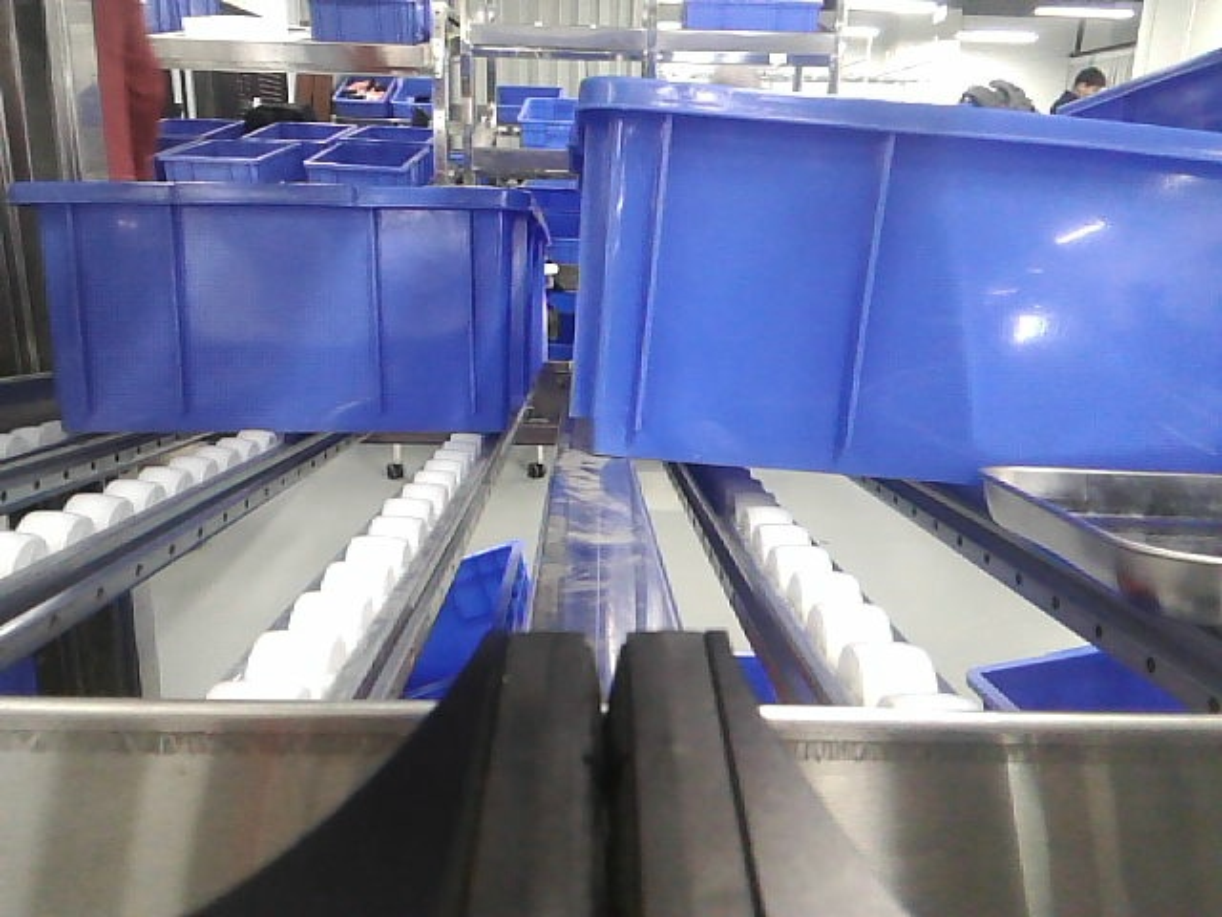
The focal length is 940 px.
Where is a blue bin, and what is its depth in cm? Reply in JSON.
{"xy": [900, 289], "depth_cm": 44.3}
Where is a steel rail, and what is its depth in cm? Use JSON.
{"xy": [230, 801], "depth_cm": 18.0}
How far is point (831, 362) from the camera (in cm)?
45.5
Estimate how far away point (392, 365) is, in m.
0.689
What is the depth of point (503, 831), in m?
0.072
